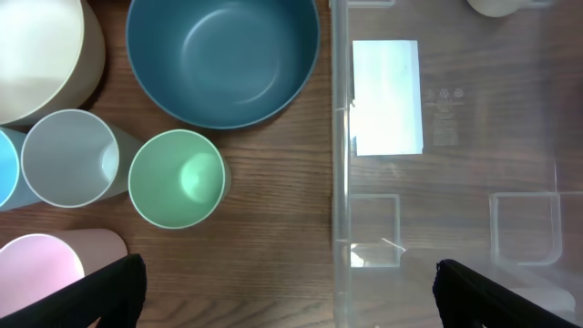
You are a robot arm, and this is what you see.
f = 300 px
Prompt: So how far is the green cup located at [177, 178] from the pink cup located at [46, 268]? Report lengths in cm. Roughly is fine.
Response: 14

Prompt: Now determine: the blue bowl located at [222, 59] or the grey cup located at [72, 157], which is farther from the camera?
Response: blue bowl

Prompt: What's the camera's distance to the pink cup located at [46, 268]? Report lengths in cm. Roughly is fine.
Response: 27

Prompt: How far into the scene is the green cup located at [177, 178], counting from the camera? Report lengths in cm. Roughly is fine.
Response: 30

